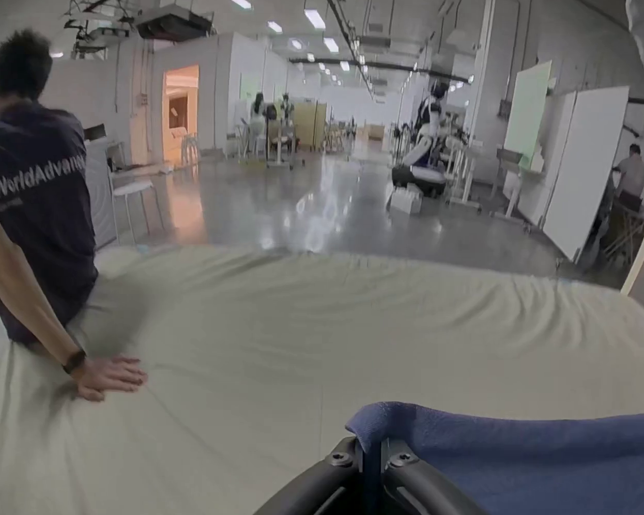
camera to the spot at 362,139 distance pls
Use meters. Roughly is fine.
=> 6.0
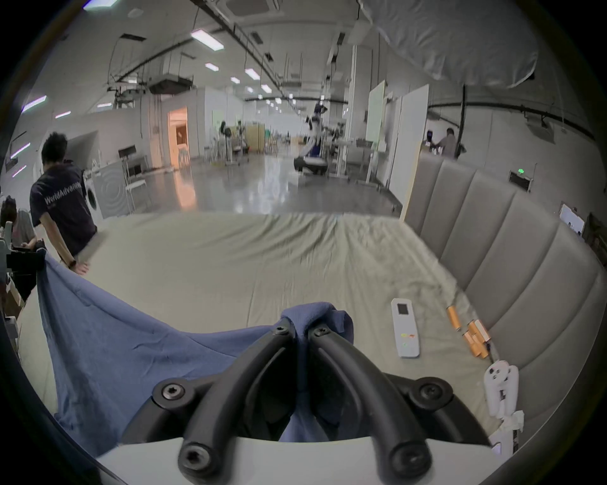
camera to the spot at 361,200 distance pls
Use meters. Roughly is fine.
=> 2.5
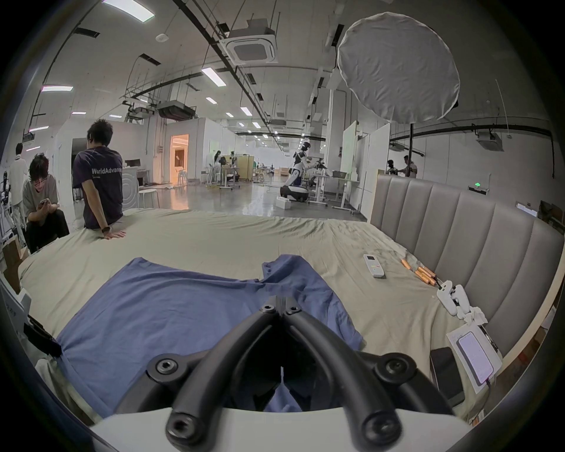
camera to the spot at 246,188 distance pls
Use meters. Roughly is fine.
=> 5.6
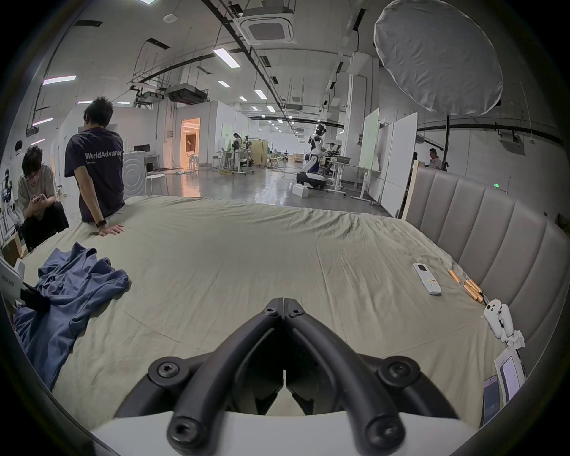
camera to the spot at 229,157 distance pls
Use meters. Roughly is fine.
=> 5.9
